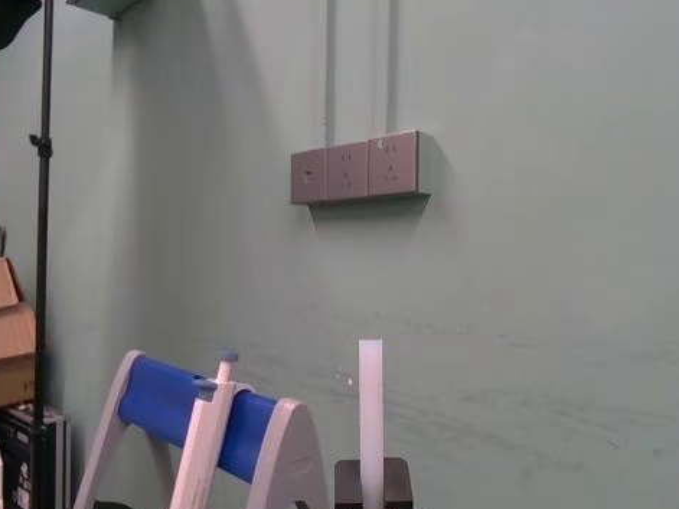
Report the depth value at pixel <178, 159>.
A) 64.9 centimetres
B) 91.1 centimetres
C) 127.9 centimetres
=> C)
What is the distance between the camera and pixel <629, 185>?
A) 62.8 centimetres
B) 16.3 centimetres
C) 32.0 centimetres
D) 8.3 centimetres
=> A)
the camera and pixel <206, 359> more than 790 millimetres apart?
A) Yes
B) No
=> A)
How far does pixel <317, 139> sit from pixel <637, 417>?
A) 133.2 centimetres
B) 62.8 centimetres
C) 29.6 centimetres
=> B)
